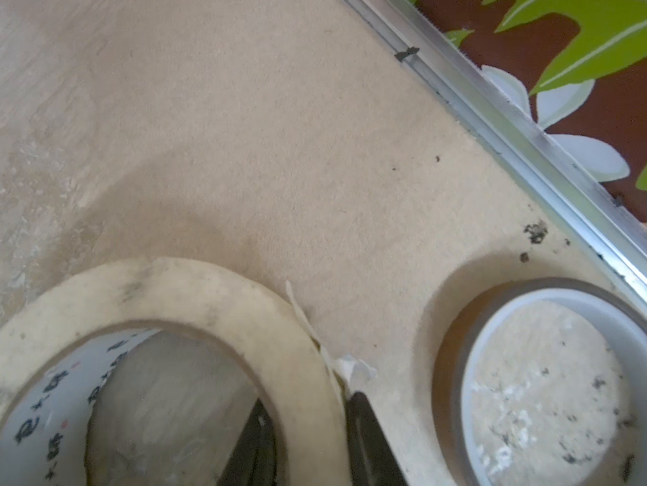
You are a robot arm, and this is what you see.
Question: how far is the cream art tape roll at column 3, row 465 off the gripper centerline, left or right? Answer in inches. Tell me briefly.
Answer: Something like 3.1in left.

